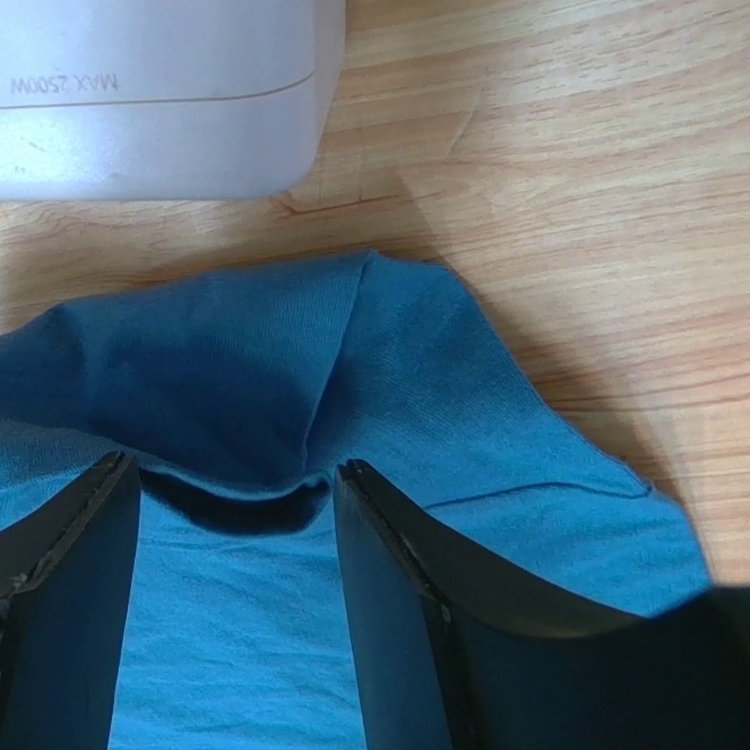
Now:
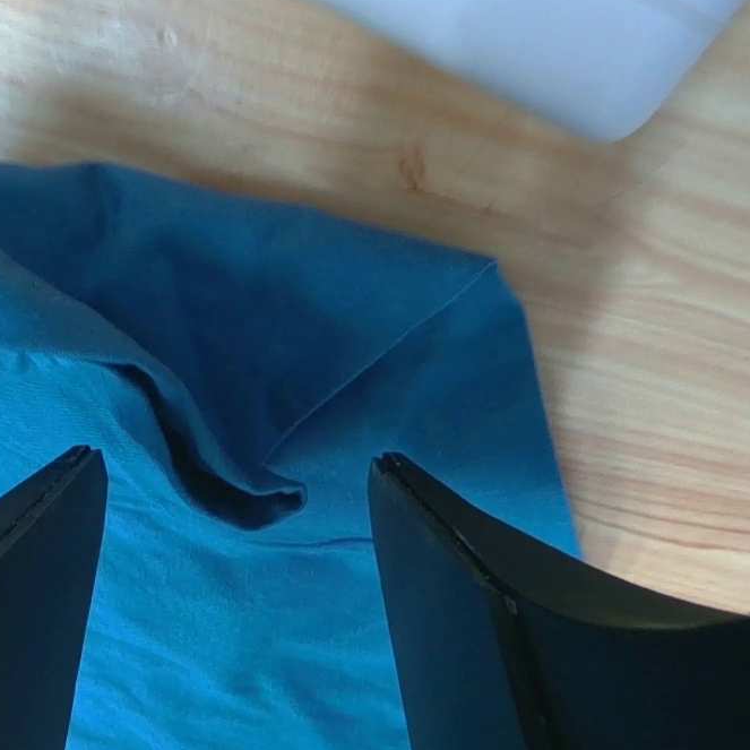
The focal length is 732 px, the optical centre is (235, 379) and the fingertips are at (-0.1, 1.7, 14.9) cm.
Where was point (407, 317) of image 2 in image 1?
[331, 326]
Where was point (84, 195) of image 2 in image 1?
[52, 337]
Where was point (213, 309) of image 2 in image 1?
[184, 381]
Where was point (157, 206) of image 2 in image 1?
[104, 322]
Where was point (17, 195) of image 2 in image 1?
out of view
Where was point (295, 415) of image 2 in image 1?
[299, 433]
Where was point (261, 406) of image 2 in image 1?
[272, 437]
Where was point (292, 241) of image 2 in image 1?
[208, 307]
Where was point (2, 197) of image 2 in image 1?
out of view
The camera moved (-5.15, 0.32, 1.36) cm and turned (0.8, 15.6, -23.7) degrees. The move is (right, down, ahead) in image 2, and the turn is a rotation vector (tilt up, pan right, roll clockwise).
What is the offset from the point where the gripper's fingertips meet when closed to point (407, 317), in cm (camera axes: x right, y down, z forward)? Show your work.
Same point in image 1: (331, 326)
Lens distortion: small
Without the rotation = (331, 326) rotated by (-0.8, -15.6, 23.7) degrees = (147, 338)
Parallax in x = 147 − 407 = -260 px
Pixels from centre = 147 − 235 = -88 px
Depth = (focal length × move right − pixels from centre × move ahead) ÷ parallax = (732 × (-5.15) − (-88) × 1.36) ÷ (-260) = (-3769.8 − (-119.68)) ÷ (-260) = -3650.12 ÷ (-260) = 14.0 cm
Right of the camera = (x − centre x) × depth ÷ focal length = (407 − 235) × 14.0 ÷ 732 = 3.3 cm
Down from the camera = (y − centre y) × depth ÷ focal length = (317 − 379) × 14.0 ÷ 732 = -1.2 cm
Offset = (right, down, depth) − fingertips = (3.3, -1.2, 14.0) − (-0.1, 1.7, 14.9) = (3.4, -2.9, -0.9) cm
If I closed now, would that point be between the fingertips? no
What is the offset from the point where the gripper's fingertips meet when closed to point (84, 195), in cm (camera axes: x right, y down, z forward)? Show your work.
Same point in image 1: (52, 337)
Lens distortion: small
Without the rotation = (52, 337) rotated by (-0.8, -15.6, 23.7) degrees = (-139, 222)
Parallax in x = -139 − 84 = -223 px
Pixels from centre = -139 − 235 = -374 px
Depth = (focal length × move right − pixels from centre × move ahead) ÷ parallax = (732 × (-5.15) − (-374) × 1.36) ÷ (-223) = (-3769.8 − (-508.64)) ÷ (-223) = -3261.16 ÷ (-223) = 14.6 cm
Right of the camera = (x − centre x) × depth ÷ focal length = (84 − 235) × 14.6 ÷ 732 = -3.0 cm
Down from the camera = (y − centre y) × depth ÷ focal length = (195 − 379) × 14.6 ÷ 732 = -3.7 cm
Offset = (right, down, depth) − fingertips = (-3.0, -3.7, 14.6) − (-0.1, 1.7, 14.9) = (-2.9, -5.4, -0.3) cm
If I closed now, would that point be between the fingertips? no
